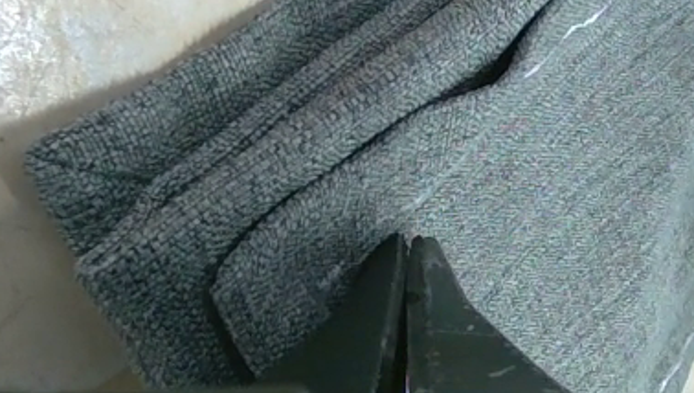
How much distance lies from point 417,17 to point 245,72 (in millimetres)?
34

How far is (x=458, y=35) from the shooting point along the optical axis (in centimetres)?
13.3

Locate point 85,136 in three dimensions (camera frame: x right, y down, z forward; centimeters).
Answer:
(-3.2, -0.7, 10.0)

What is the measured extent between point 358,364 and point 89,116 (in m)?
0.046

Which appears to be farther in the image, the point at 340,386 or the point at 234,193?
the point at 234,193

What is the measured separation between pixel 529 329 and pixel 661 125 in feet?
0.260

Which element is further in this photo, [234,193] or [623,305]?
[623,305]

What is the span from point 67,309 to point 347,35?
58mm

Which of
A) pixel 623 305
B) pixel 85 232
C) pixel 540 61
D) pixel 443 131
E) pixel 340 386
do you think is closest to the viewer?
pixel 340 386

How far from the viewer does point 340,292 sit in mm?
133

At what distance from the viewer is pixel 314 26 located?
0.405ft

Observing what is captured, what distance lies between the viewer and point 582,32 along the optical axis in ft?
0.572

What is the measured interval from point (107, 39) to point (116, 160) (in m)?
0.015

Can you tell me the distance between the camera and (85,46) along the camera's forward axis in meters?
0.099

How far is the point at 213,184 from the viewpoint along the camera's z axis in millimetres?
112

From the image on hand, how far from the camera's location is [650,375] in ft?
0.948

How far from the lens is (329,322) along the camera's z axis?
0.337ft

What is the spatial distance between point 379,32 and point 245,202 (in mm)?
37

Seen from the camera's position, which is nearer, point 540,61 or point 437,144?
point 437,144

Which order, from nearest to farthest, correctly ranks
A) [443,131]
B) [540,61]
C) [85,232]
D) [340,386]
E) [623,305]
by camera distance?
[340,386]
[85,232]
[443,131]
[540,61]
[623,305]

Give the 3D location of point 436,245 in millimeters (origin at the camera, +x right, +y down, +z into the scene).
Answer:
(16, 9, 141)

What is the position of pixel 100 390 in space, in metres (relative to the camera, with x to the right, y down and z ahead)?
(-0.035, 0.027, 0.116)

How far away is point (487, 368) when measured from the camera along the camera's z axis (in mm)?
86
